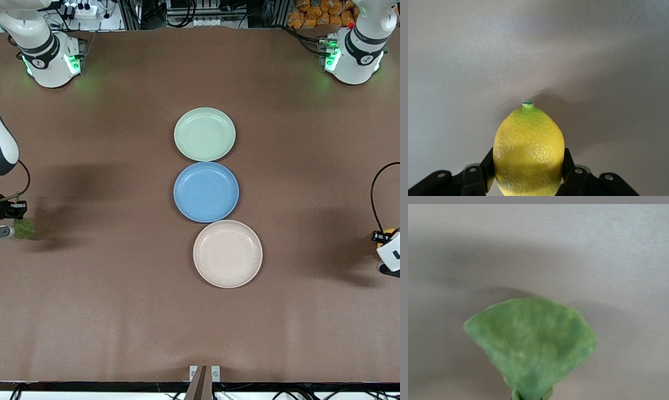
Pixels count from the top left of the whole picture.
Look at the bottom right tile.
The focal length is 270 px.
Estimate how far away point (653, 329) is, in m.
0.213
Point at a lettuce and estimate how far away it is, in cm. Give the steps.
Location: (530, 347)
Endpoints: (496, 367), (572, 308)
Span in the image = √((572 − 496)² + (367 − 308)²) = 96 px
True span ≈ 6.0 cm
Depth = focal length × true span / span in the image = 270 × 6.0 / 96 = 16.9 cm
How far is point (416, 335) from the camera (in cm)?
21.9
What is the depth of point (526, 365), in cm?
15.7
